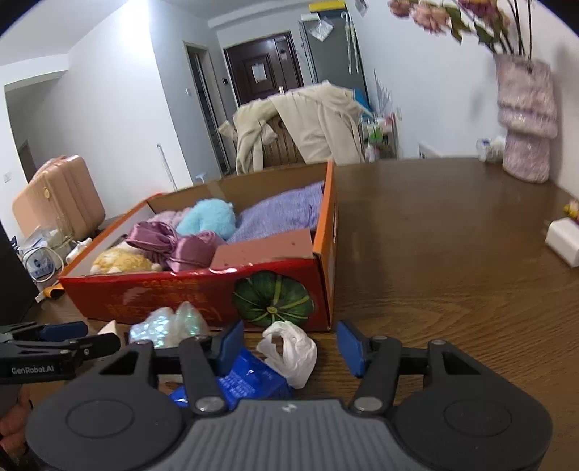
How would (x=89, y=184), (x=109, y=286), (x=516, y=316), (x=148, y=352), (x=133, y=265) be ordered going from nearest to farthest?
(x=148, y=352)
(x=516, y=316)
(x=109, y=286)
(x=133, y=265)
(x=89, y=184)

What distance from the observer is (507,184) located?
0.343 m

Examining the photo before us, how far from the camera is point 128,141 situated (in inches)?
95.16

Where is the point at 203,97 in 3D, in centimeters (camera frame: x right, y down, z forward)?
(-121.0, -227.0, 308.0)

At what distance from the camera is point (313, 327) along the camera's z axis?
199 mm

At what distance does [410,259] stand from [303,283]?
13.5 cm

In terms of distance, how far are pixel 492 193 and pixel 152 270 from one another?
1.620 ft

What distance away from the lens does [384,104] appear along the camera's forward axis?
1.769 m

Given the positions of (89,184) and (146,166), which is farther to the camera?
(146,166)

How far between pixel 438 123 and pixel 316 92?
528mm

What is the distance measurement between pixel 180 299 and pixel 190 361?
0.139 m

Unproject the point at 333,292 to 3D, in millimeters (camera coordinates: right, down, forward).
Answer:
(37, 27, 233)

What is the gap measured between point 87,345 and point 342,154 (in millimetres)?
983

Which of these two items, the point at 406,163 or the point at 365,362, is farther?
the point at 406,163

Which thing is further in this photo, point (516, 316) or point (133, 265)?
point (133, 265)

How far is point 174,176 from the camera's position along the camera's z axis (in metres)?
2.677

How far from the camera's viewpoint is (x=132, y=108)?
7.179 ft

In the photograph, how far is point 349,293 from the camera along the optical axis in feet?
0.763

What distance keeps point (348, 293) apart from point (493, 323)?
0.130 m

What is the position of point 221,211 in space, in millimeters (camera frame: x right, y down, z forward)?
(-93, -67, 345)

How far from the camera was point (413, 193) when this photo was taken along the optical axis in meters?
0.369

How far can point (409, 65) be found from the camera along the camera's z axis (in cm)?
100.4

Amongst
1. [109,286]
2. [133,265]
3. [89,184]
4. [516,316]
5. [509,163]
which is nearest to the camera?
[516,316]
